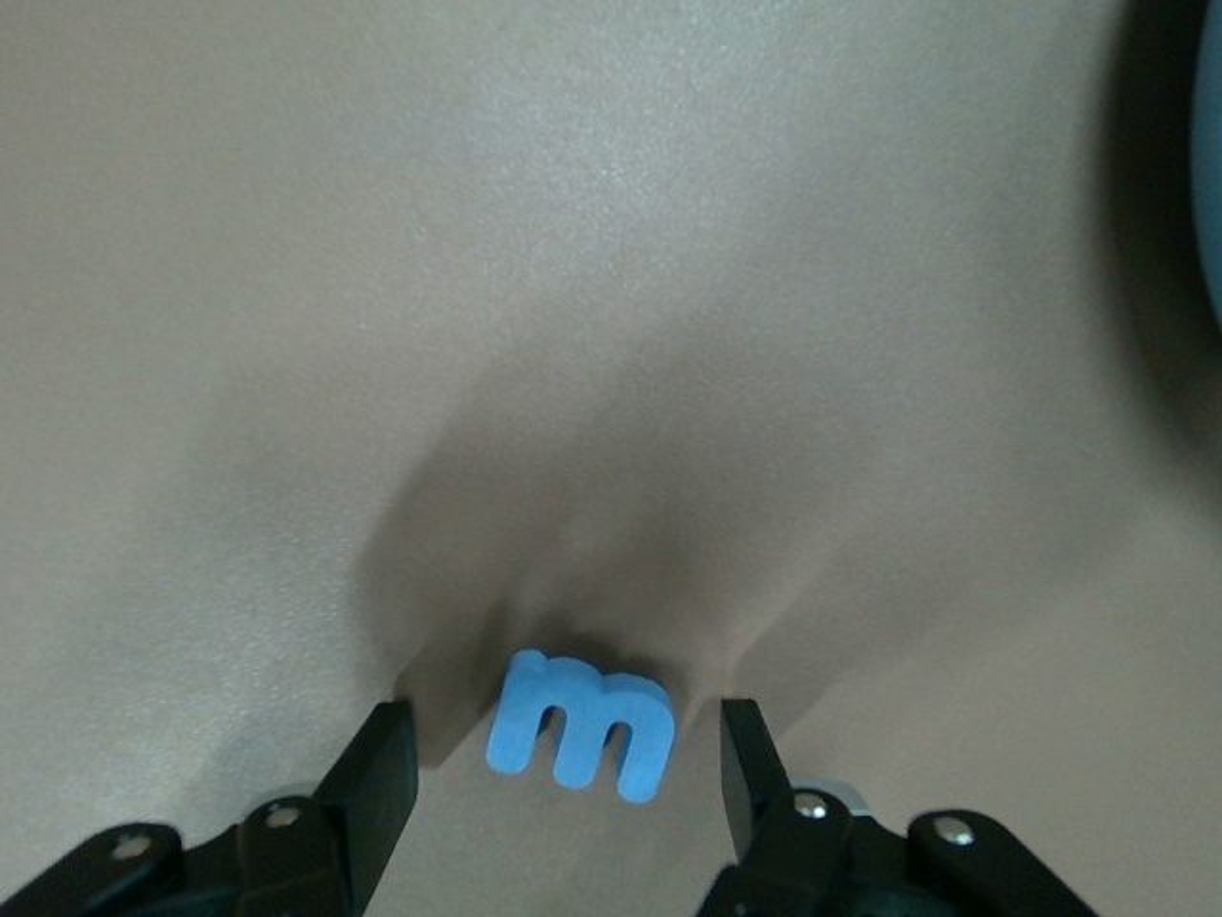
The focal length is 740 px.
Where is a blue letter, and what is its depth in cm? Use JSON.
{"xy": [596, 702], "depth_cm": 14.7}
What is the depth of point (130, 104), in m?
0.131
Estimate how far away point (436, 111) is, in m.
0.134
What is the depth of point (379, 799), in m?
0.130
